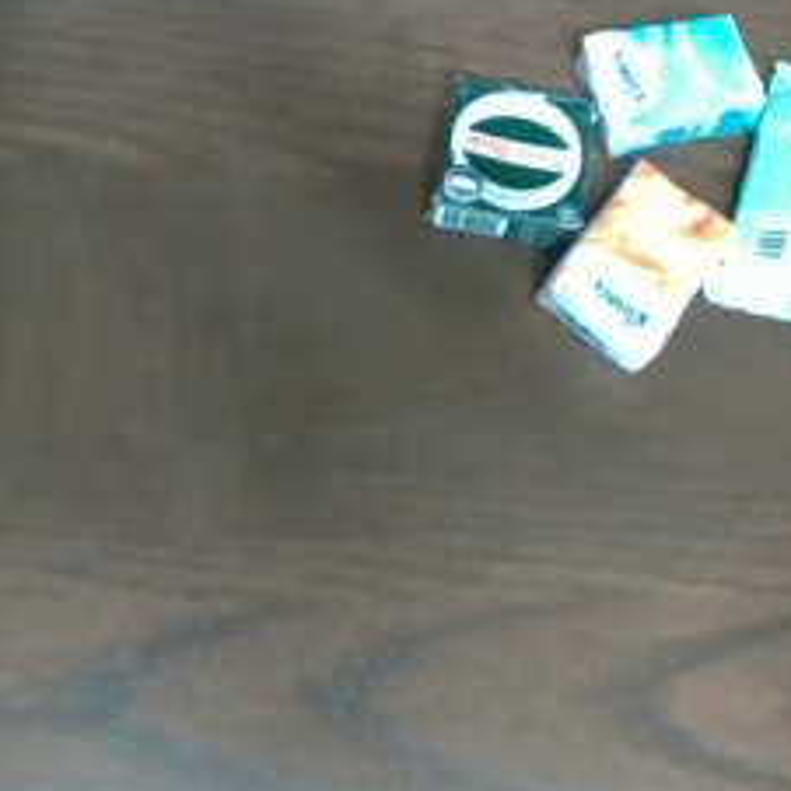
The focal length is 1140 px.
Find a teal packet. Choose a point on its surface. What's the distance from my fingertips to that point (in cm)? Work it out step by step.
Where the fingertips would meet: at (442, 740), depth: about 9.5 cm
Teal packet: at (666, 71), depth: about 49.6 cm
Forward = object depth - fingertip depth = 49.6 - 9.5 = 40.1 cm
Right of the fingertips: about 9.4 cm
Down from the fingertips: about -15.0 cm
Total distance = sqrt(forward^2 + right^2 + down^2) = sqrt(40.1^2 + 9.4^2 + (-15.0)^2) = 43.8 cm
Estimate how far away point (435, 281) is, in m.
0.48
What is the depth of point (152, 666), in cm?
41.4
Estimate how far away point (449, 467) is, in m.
0.45
